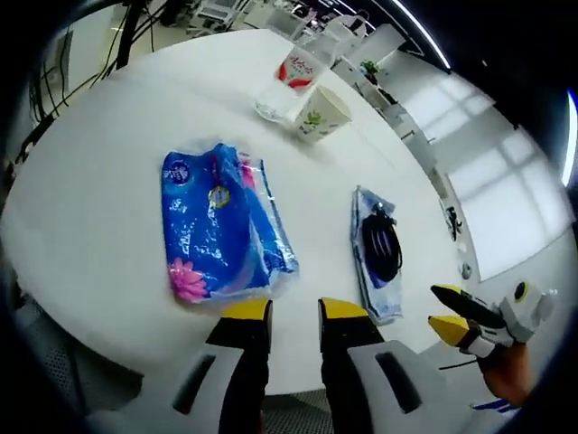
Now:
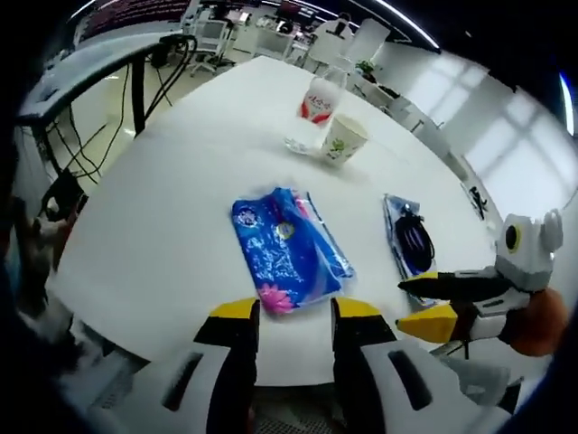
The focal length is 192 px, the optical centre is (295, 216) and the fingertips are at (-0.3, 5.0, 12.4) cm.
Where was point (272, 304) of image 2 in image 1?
[180, 286]
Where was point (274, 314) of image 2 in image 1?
[181, 300]
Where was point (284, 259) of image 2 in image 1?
[209, 233]
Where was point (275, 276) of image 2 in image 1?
[193, 251]
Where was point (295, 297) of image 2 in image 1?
[212, 284]
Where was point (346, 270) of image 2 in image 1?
[287, 263]
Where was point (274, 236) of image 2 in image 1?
[203, 202]
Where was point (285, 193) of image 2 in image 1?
[227, 151]
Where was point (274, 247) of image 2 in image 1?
[200, 215]
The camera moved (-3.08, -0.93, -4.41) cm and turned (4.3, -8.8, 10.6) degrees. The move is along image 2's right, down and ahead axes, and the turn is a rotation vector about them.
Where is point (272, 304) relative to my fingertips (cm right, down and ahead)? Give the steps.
Same point in image 1: (180, 286)
Lens distortion: too large to triangulate
Estimated depth ≈ 16.1 cm
Right of the camera ≈ -2.1 cm
Down from the camera ≈ 8.0 cm
Offset = (right, down, depth) − fingertips = (-2.1, 8.0, 16.1) − (-0.3, 5.0, 12.4) = (-1.8, 3.0, 3.7) cm
Between the fingers? no
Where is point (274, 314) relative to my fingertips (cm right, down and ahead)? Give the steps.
Same point in image 1: (181, 300)
Lens distortion: too large to triangulate
Estimated depth ≈ 16.5 cm
Right of the camera ≈ -2.0 cm
Down from the camera ≈ 9.3 cm
Offset = (right, down, depth) − fingertips = (-2.0, 9.3, 16.5) − (-0.3, 5.0, 12.4) = (-1.7, 4.3, 4.1) cm
Between the fingers? no
